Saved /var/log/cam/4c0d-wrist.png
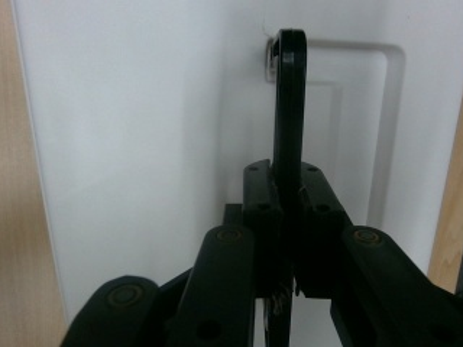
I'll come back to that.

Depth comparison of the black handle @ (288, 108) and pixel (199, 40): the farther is pixel (199, 40).
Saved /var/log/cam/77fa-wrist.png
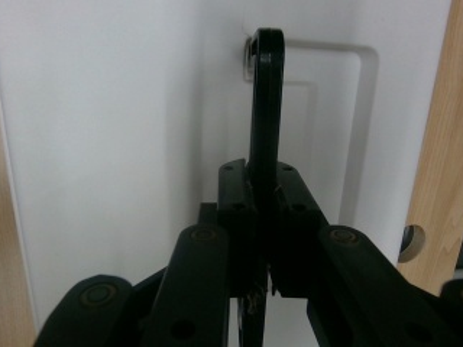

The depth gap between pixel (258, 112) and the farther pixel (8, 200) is 15.2 centimetres.
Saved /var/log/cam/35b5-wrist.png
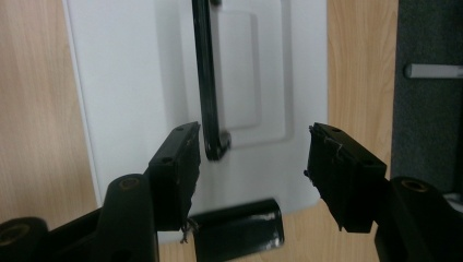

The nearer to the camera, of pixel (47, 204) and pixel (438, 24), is pixel (47, 204).
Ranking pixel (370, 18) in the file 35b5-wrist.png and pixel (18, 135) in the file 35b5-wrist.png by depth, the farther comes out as pixel (370, 18) in the file 35b5-wrist.png.
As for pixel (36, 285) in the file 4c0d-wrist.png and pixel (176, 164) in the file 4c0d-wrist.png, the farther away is pixel (36, 285) in the file 4c0d-wrist.png.
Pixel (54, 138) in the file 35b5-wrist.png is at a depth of 26.1 centimetres.
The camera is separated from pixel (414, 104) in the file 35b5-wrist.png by 121.8 centimetres.
